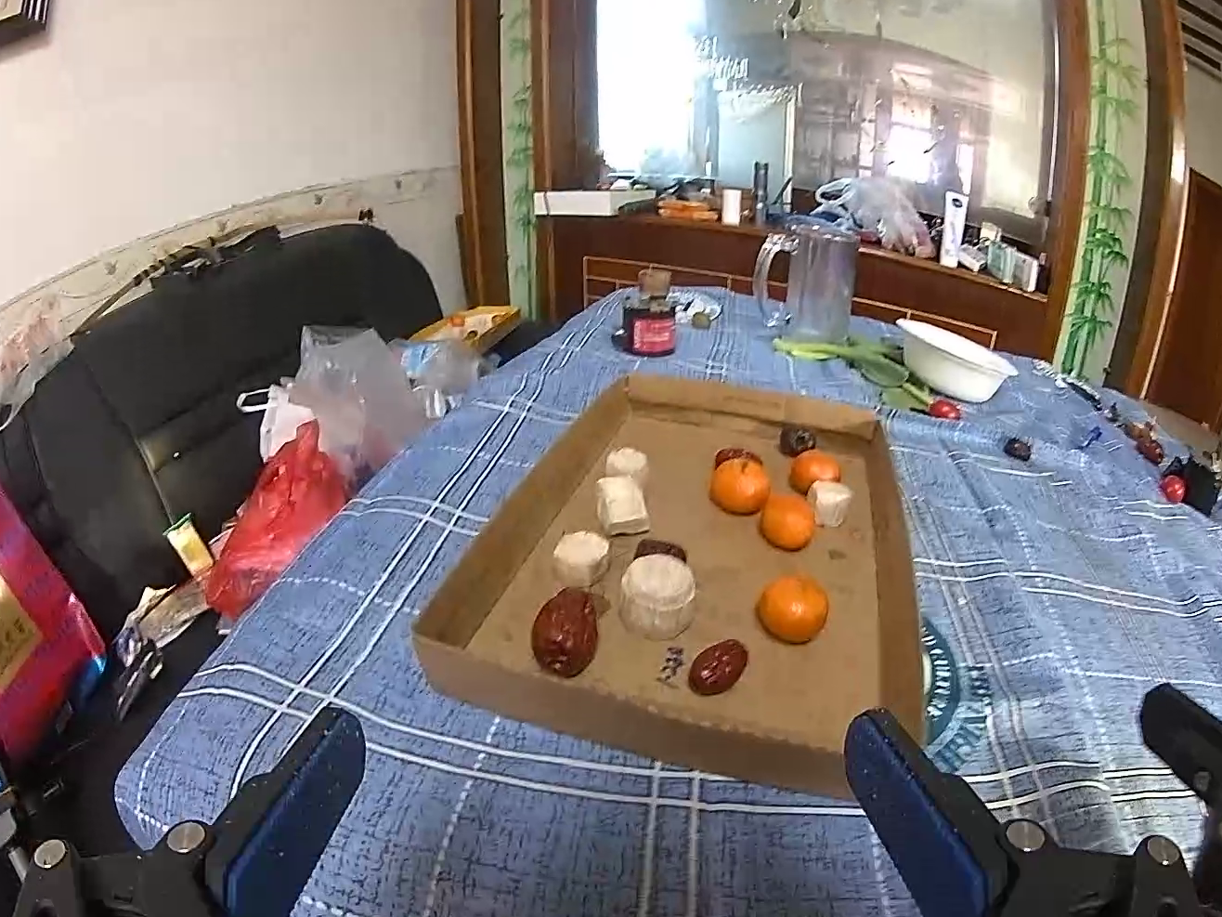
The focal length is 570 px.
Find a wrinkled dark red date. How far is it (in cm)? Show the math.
Pixel: (564, 633)
Endpoints: (531, 633), (597, 633)
Span in the image = 597 − 531 = 66 px
True span ≈ 2.8 cm
Distance = focal length × true span / span in the image = 570 × 2.8 / 66 = 24.2 cm
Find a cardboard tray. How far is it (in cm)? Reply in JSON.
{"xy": [631, 704], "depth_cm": 19.2}
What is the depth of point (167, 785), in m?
0.17
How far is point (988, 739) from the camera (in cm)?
20.7
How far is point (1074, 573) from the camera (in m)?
0.30
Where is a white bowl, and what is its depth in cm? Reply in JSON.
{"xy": [967, 373], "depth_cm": 48.5}
